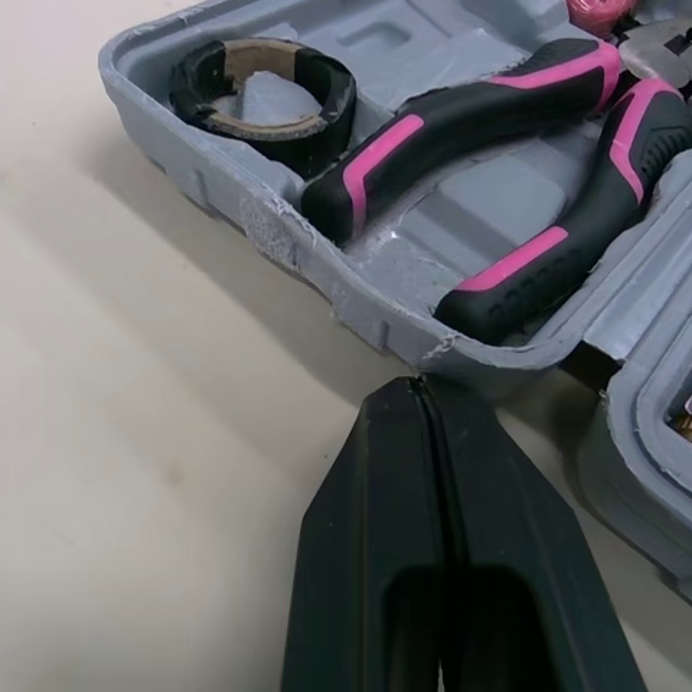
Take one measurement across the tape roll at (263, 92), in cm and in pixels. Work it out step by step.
True size ≈ 4.4 cm
Edges: (186, 56), (349, 132)
Size in pixels = sqrt((349 - 186)^2 + (132 - 56)^2) = 180 px
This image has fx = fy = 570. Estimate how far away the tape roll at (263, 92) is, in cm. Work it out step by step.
Depth = focal length * true size / size in pixels = 570 * 4.4 / 180 = 13.9 cm
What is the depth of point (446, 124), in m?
0.128
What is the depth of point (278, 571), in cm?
9.2
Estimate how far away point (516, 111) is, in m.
0.138
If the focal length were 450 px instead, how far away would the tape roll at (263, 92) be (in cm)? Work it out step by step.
Depth = focal length * true size / size in pixels = 450 * 4.4 / 180 = 11.0 cm
